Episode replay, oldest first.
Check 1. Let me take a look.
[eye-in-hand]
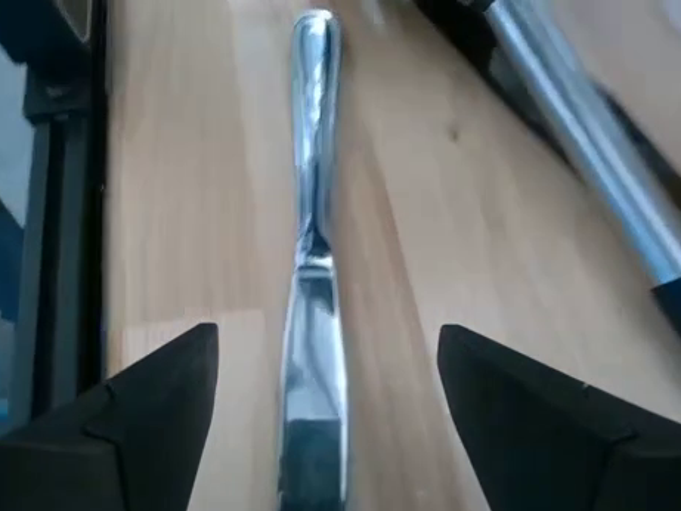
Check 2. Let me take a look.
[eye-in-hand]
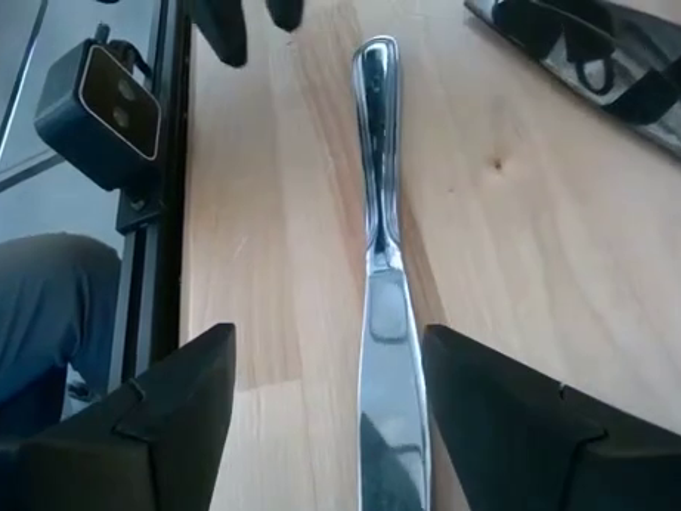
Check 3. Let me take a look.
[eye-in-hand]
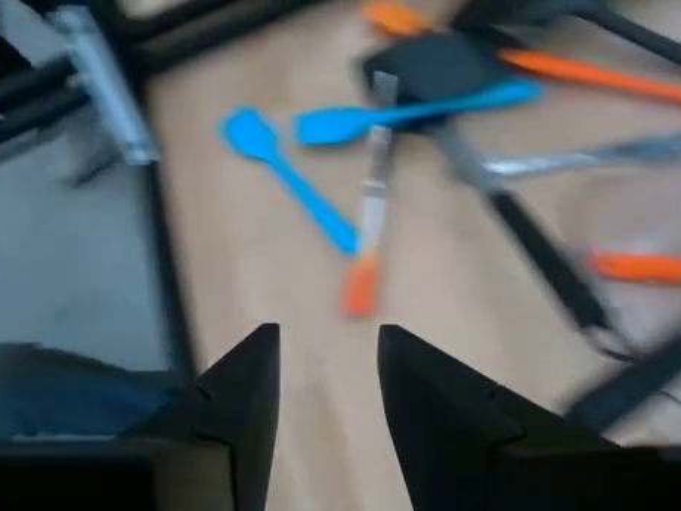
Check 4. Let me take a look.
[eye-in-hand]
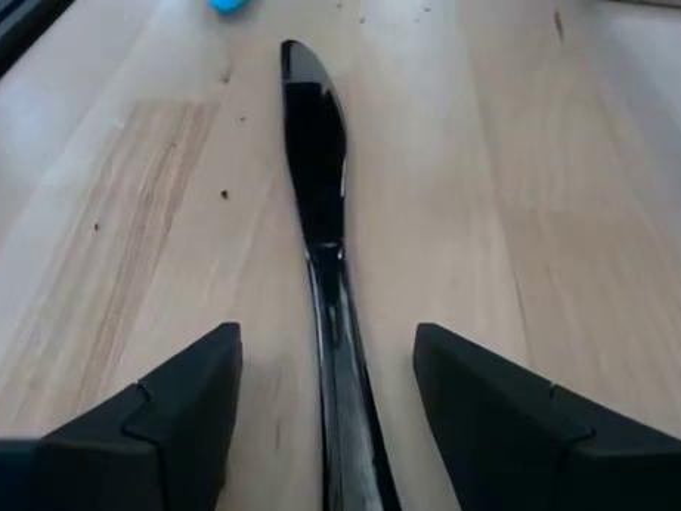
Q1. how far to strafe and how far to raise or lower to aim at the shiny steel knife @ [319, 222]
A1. Left: 0.2 centimeters; up: 2.0 centimeters

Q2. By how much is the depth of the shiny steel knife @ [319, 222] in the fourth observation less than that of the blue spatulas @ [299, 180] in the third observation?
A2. 29.7 centimeters

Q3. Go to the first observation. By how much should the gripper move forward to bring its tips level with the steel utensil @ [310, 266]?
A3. 4.7 centimeters

